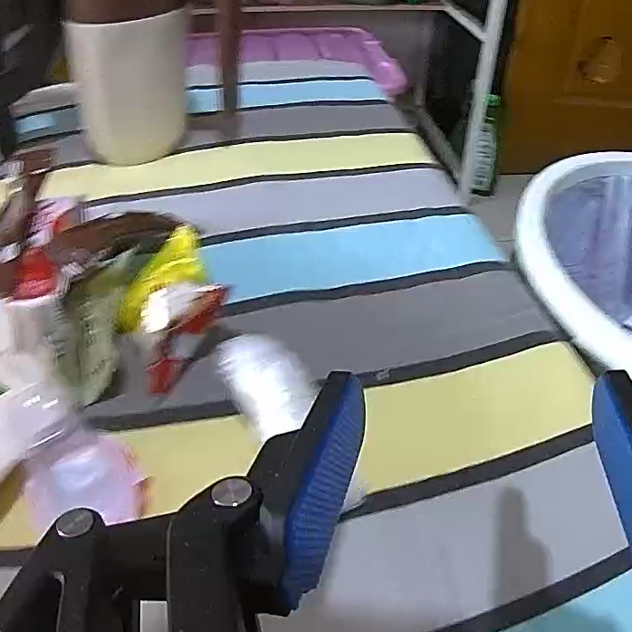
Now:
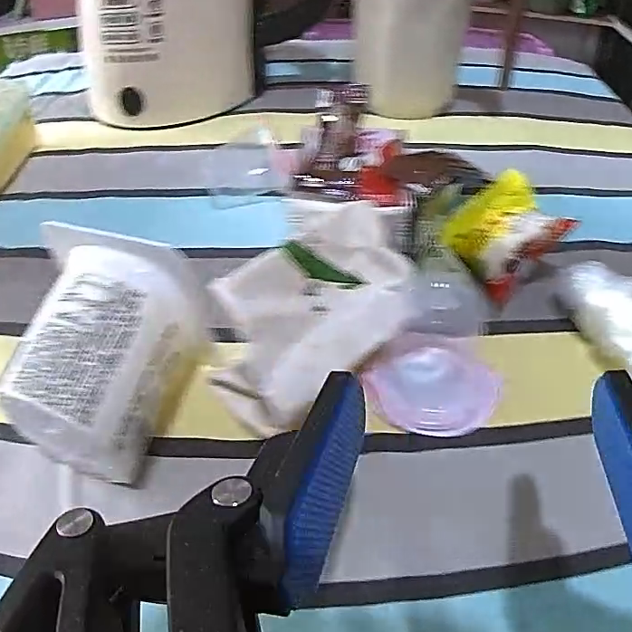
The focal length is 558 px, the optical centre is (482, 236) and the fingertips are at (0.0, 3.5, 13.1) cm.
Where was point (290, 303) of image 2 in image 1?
out of view
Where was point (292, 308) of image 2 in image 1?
out of view
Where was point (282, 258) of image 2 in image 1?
out of view
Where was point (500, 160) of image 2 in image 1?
[210, 204]
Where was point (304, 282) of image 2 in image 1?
out of view
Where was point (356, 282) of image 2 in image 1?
out of view
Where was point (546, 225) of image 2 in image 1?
[197, 297]
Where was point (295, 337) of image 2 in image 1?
out of view
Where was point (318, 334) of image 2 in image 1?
out of view
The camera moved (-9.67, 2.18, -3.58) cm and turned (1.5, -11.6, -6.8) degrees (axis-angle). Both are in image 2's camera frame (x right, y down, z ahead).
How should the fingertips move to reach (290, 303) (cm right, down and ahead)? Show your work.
Match in image 1: out of view, so can't triangulate
Depth ≈ 16.5 cm
Right of the camera ≈ -6.0 cm
Down from the camera ≈ 2.1 cm
From the fingertips = (right, down, depth) - fingertips = (-6.0, 2.1, 16.5) - (0.0, 3.5, 13.1) = (-6.0, -1.4, 3.4) cm
Would closing now pinch that exact spot? no
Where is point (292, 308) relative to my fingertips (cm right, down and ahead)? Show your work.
Match in image 1: out of view, so can't triangulate
Depth ≈ 16.5 cm
Right of the camera ≈ -5.9 cm
Down from the camera ≈ 2.2 cm
From the fingertips = (right, down, depth) - fingertips = (-5.9, 2.2, 16.5) - (0.0, 3.5, 13.1) = (-5.9, -1.3, 3.4) cm
Would closing now pinch that exact spot? no
